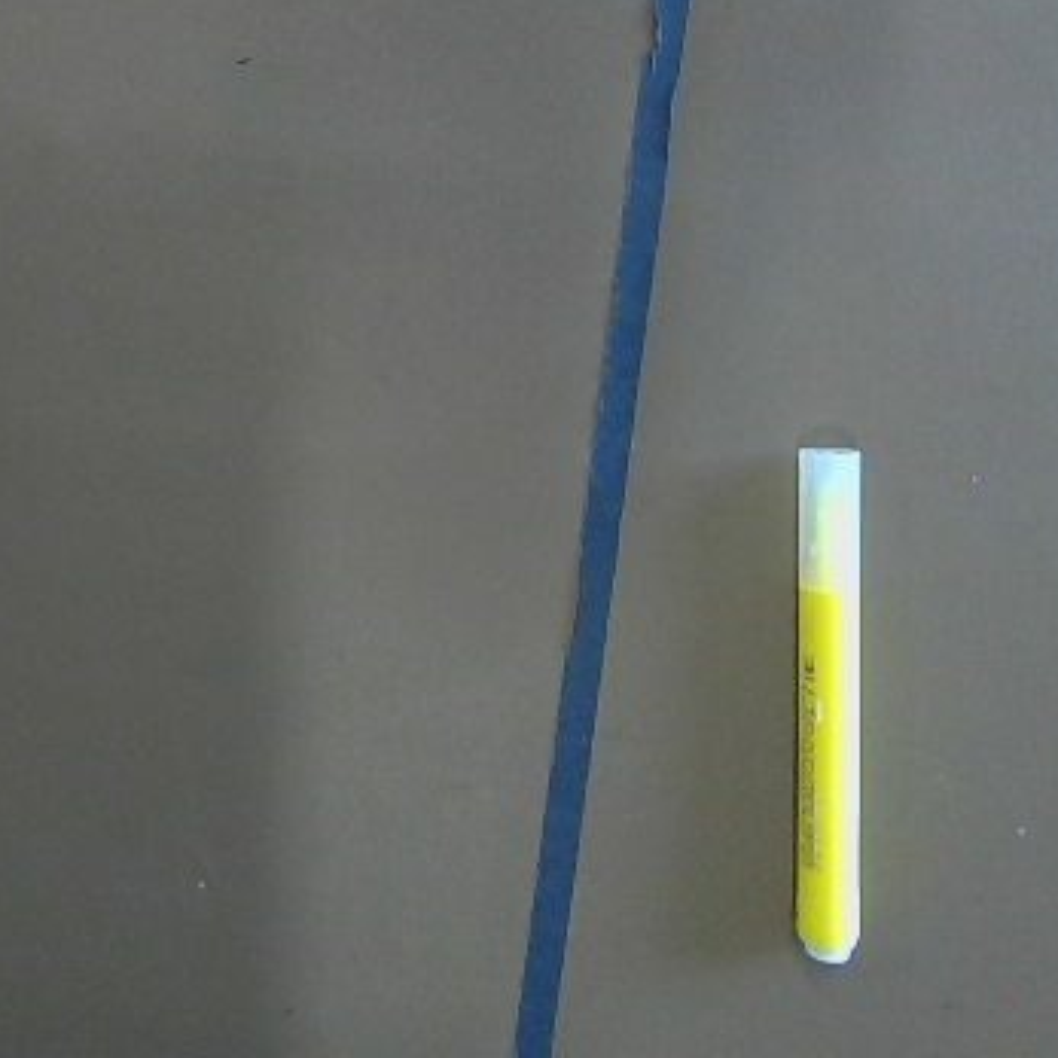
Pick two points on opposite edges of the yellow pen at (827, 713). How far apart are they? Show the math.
True span ≈ 13.4 cm
Edge pixels: (826, 961), (830, 449)
Apparent span = sqrt((830 - 826)^2 + (961 - 449)^2) = 512 px
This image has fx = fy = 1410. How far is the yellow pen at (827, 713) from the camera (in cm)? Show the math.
Distance from the camera = focal length * true span / apparent span = 1410 * 13.4 / 512 = 36.9 cm
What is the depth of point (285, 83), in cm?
37.2
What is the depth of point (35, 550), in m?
0.375
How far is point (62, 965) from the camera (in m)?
0.377
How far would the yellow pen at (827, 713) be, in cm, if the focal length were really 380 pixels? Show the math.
Distance from the camera = focal length * true span / apparent span = 380 * 13.4 / 512 = 9.9 cm
